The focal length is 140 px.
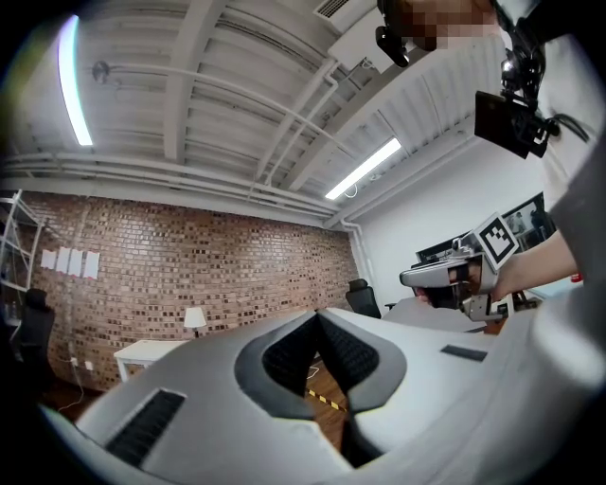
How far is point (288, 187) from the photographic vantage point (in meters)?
2.006

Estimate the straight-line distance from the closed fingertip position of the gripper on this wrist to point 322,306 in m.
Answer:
2.348

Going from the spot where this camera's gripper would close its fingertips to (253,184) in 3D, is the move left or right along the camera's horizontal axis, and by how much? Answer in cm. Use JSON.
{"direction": "left", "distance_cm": 71.4}

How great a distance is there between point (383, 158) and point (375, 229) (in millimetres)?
1724

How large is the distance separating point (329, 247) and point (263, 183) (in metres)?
1.716

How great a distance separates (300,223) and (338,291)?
4.752 feet

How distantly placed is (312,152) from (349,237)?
7.423 feet

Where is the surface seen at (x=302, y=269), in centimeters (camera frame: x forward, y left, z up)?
(225.6, 11.6, -46.3)

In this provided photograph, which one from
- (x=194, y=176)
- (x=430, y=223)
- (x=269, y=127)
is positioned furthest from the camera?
(x=430, y=223)

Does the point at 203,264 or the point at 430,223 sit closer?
the point at 203,264

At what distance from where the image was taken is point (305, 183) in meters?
2.351

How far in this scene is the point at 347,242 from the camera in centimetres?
330.1

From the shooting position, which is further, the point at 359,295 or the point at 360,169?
the point at 359,295

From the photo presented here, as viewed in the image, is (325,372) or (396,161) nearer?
(325,372)

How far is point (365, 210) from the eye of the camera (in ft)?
8.190

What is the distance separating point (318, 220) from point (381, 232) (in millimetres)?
1304

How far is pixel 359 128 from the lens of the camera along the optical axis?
1480 millimetres

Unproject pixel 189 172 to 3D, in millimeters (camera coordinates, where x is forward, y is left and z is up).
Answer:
(1206, 1313, 744)

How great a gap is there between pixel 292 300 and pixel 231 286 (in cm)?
85.2

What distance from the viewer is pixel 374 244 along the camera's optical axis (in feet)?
9.274

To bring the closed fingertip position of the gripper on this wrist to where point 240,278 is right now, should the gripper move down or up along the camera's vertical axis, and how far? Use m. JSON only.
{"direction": "down", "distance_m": 0.422}

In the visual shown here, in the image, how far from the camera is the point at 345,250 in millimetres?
3138

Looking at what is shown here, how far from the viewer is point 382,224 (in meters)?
2.723

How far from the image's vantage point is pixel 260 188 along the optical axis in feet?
5.717

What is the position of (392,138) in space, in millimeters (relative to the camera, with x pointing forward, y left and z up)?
(1104, -805, 996)

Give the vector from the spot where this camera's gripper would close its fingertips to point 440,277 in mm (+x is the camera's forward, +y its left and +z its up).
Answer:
(43, -172, 3)

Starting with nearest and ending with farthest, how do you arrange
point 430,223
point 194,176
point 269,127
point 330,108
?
point 330,108
point 269,127
point 194,176
point 430,223
